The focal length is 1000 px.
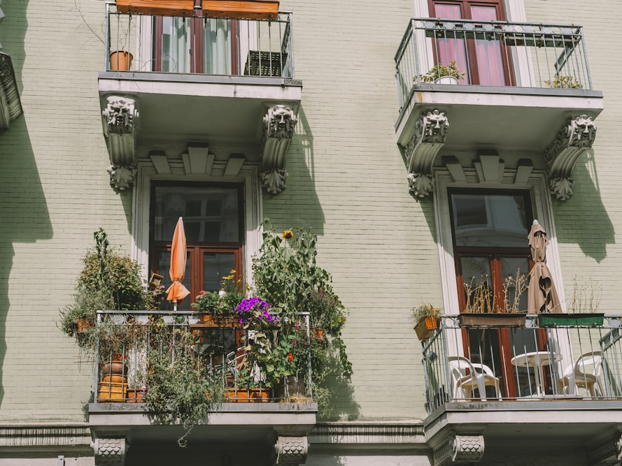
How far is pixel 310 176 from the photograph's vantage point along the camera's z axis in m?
14.1

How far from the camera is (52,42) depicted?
1449 cm

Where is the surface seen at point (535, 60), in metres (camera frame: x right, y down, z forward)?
(3.43, -2.64, 15.28)

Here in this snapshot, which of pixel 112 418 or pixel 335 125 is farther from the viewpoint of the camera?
pixel 335 125

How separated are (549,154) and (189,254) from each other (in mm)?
5327

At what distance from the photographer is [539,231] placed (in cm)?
1288

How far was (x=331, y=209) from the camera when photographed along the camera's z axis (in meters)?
14.0

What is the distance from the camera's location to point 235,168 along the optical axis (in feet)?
45.9

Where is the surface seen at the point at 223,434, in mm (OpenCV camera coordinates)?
(-1041, 2407, 11942)

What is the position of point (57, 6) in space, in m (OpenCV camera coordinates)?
(-3.72, -3.32, 14.72)

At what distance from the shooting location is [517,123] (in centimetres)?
1405

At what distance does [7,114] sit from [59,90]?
34.8 inches

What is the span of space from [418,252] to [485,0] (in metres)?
4.66

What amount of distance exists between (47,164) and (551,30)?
7.52m

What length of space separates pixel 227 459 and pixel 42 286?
3.29m

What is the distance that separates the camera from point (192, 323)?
12141 mm

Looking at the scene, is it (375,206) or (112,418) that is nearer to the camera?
(112,418)

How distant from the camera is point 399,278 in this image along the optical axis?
13652 mm

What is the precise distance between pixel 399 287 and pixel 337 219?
1285 mm

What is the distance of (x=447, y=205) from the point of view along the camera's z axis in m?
14.2
